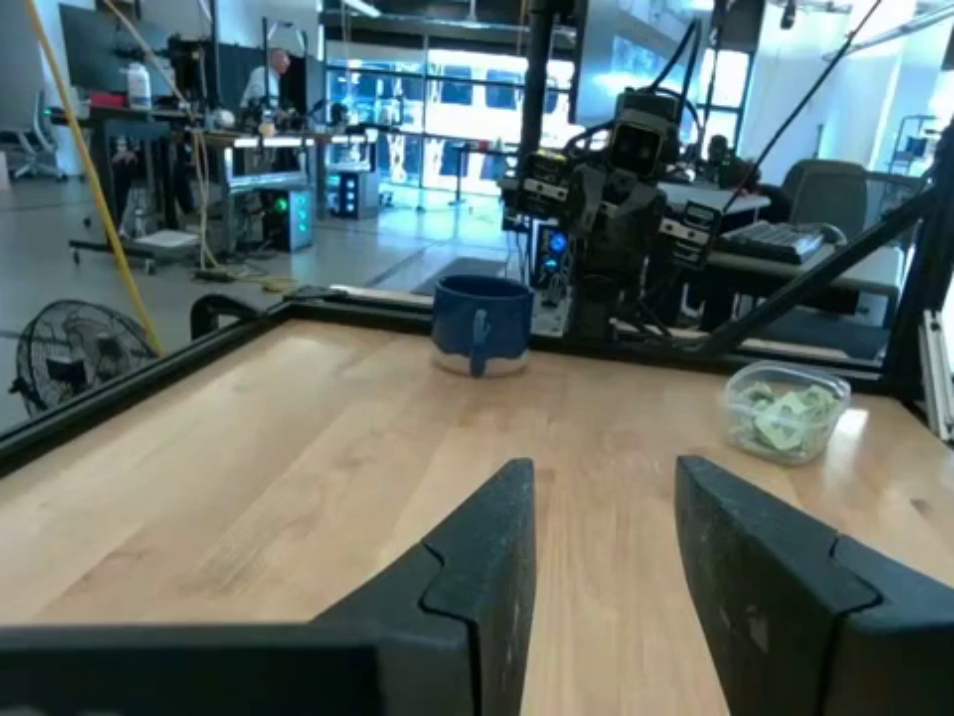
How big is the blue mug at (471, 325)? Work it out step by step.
Actual size ≈ 9.6 cm
Opposite edges: (434, 323), (529, 329)
Size in pixels = √((529 - 434)² + (329 - 323)²) = 95 px
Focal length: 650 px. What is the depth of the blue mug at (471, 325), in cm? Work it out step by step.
Depth = focal length · actual size / size in pixels = 650 · 9.6 / 95 = 65.7 cm
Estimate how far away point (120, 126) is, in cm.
363.2
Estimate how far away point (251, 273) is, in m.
3.673
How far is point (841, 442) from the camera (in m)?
0.602
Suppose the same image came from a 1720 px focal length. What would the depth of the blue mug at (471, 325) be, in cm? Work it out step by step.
Depth = focal length · actual size / size in pixels = 1720 · 9.6 / 95 = 173.8 cm
